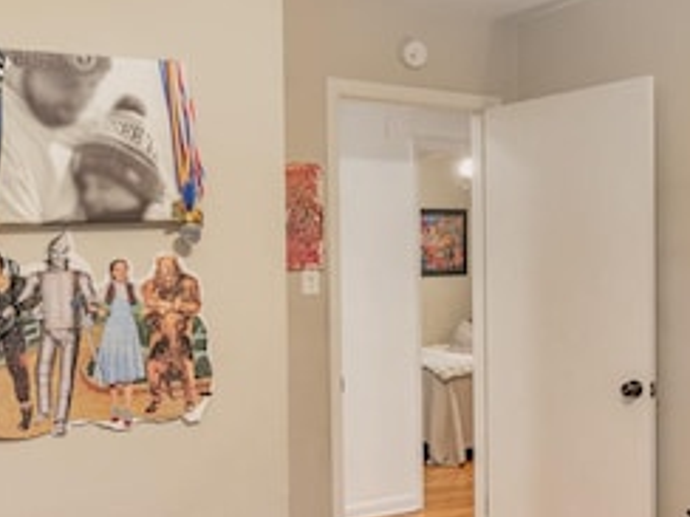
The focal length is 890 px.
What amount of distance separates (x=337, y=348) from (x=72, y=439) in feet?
4.78

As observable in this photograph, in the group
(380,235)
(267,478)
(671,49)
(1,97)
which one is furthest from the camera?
(380,235)

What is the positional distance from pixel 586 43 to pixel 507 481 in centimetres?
188

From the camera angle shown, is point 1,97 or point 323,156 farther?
point 323,156

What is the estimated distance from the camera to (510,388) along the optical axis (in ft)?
12.7

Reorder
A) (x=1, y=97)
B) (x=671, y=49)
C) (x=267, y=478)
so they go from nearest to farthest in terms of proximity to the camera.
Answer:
1. (x=1, y=97)
2. (x=267, y=478)
3. (x=671, y=49)

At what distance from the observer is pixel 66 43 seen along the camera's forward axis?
2277 mm

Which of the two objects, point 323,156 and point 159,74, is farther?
point 323,156

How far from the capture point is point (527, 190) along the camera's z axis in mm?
3821

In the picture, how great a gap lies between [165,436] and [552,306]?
191cm

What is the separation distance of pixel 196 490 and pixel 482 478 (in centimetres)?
193

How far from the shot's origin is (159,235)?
2.40m

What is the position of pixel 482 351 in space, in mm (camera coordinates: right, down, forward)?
(605, 425, 4006)

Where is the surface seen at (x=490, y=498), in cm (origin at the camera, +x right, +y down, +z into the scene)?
(65, 109, 398)

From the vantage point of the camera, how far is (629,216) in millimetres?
3425

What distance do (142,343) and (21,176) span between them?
0.53 meters

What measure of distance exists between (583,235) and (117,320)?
2021 millimetres

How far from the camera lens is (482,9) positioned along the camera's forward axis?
3.92m

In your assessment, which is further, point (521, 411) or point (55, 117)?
point (521, 411)

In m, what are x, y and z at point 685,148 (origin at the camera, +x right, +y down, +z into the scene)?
(1.24, -0.39, 3.37)

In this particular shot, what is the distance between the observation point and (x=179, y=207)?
240 cm

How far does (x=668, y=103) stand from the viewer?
3438 mm

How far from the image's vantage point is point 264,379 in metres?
2.55
